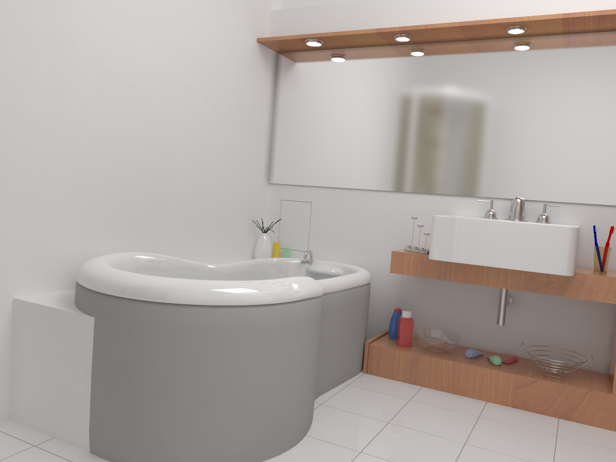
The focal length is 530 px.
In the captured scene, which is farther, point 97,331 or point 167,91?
point 167,91

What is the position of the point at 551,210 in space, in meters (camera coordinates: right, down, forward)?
(1.31, -0.11, 2.88)

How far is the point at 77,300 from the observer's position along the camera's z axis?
2.00 meters

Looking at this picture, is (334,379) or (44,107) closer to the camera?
(44,107)

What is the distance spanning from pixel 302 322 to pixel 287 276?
1.36m

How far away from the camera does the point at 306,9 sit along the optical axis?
3.37 meters

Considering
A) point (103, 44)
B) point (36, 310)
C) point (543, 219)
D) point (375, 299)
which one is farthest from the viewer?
point (375, 299)

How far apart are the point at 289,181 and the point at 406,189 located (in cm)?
82

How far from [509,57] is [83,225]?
238 centimetres

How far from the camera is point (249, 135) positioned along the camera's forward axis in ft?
11.2

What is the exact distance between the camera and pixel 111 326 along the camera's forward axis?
6.02 feet

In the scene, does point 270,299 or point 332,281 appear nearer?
point 270,299

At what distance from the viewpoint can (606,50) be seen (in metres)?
2.74

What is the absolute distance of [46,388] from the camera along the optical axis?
2.01 metres

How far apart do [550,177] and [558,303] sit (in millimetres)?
682

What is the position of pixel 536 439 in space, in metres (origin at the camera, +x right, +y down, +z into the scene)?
(0.99, 0.90, 2.30)

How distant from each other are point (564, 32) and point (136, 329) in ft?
8.40

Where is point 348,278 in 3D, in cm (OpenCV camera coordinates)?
(21, 25, 280)

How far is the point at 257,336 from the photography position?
1.87 meters

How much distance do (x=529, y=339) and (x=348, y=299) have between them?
41.4 inches

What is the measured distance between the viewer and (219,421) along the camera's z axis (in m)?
1.84

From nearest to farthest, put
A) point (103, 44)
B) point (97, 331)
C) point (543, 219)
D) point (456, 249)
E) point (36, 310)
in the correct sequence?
point (97, 331) → point (36, 310) → point (103, 44) → point (456, 249) → point (543, 219)

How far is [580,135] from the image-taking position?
280 centimetres
